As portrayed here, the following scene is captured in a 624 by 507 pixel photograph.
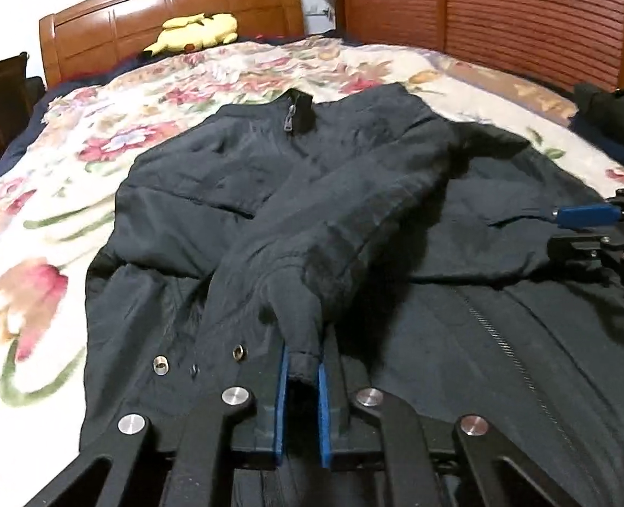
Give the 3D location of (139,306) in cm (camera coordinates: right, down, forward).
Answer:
(-12.2, 3.8, 21.5)

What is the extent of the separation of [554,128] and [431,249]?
0.489m

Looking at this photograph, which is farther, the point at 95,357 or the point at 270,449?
the point at 95,357

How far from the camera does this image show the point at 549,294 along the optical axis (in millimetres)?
182

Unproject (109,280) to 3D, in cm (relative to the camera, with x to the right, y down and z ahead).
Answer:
(-16.6, 2.3, 24.1)

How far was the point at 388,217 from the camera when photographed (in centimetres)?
19.3

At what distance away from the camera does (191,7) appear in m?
1.281

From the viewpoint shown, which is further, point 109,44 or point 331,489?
point 109,44

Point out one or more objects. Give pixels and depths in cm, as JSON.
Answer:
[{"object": "flowered bed", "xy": [38, 238], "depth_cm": 31.8}, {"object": "black jacket", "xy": [366, 220], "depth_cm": 18.1}, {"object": "sleeve cuff", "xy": [298, 346], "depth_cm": 10.1}]

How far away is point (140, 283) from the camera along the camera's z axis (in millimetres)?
233

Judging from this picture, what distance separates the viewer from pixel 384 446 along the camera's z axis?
0.203ft

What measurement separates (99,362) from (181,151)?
0.907 ft

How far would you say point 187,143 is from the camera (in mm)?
404

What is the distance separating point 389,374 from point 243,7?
1.863m

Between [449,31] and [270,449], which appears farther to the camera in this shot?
[449,31]

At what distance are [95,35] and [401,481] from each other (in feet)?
6.205

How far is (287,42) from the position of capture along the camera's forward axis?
4.483ft

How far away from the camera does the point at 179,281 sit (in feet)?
0.794
